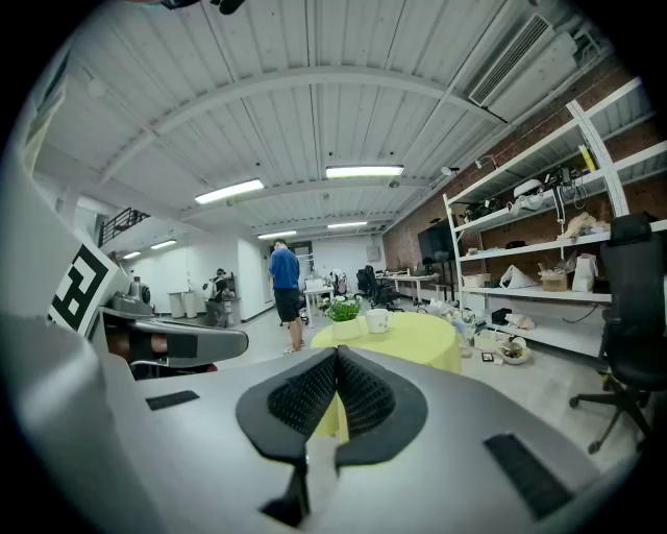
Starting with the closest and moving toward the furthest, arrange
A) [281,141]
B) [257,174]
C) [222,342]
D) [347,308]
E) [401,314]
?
[222,342], [347,308], [401,314], [281,141], [257,174]

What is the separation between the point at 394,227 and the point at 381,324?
606.3 cm

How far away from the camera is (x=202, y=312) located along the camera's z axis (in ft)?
13.269

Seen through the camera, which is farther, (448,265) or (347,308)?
(448,265)

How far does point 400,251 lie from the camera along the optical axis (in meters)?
5.696

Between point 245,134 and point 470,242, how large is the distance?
161.58 inches

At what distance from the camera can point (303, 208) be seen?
14.435 feet

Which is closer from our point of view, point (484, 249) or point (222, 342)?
point (222, 342)

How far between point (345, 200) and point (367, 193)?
2.160 ft

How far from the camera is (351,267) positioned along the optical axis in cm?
621.9

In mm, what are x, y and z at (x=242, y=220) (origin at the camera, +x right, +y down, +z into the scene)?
(-3002, -1530, 4457)

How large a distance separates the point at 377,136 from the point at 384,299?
314.1 centimetres

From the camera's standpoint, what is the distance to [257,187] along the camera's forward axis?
2.365 meters

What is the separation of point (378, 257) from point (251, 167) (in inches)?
204.39

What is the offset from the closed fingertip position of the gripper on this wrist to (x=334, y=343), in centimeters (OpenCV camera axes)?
(-0.6, 27.2, 54.2)

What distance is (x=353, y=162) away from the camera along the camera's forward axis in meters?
2.684

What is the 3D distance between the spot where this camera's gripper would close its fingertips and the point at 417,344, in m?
0.559

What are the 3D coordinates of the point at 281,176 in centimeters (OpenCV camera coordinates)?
(-111.9, -186.7, 284.5)

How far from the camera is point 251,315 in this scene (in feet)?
15.180

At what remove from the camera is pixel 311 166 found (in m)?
2.682

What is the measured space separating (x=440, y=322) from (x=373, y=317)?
33.5cm

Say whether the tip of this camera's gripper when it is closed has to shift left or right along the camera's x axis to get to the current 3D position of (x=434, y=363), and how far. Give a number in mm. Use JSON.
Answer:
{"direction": "right", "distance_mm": 304}

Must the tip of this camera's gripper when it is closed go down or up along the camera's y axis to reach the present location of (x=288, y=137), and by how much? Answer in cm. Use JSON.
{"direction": "up", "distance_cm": 203.0}

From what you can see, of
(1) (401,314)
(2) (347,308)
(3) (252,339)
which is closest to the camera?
(2) (347,308)

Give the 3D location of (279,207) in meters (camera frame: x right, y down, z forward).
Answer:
(-1.605, -1.734, 4.120)

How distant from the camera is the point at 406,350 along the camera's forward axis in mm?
490

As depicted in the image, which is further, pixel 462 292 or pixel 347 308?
pixel 462 292
